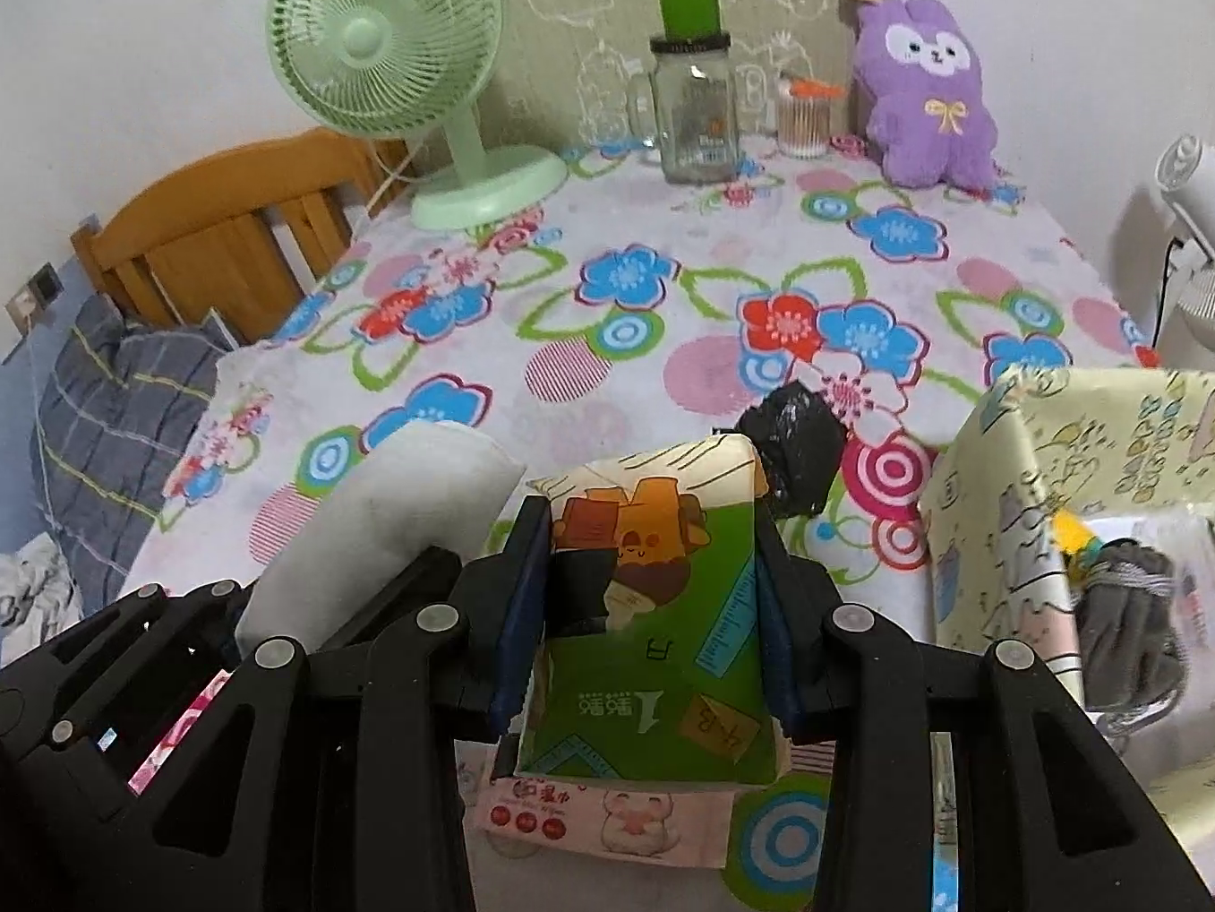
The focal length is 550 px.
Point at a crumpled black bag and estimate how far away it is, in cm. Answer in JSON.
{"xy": [790, 451], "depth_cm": 22.0}
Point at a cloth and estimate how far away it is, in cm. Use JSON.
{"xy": [406, 503], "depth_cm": 12.0}
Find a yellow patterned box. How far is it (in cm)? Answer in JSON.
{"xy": [988, 503], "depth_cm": 14.4}
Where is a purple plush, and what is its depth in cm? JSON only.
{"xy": [929, 93], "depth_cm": 41.0}
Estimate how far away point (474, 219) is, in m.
0.495
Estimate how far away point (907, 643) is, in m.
0.069
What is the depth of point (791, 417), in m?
0.222
